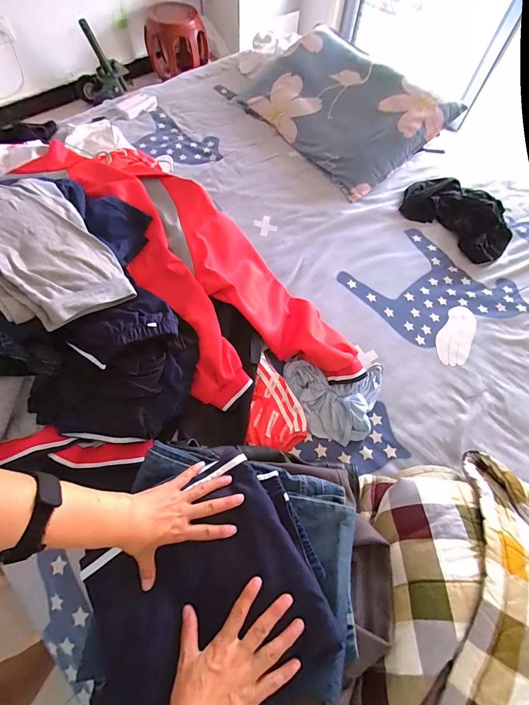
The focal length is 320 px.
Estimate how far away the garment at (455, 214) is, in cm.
92.9
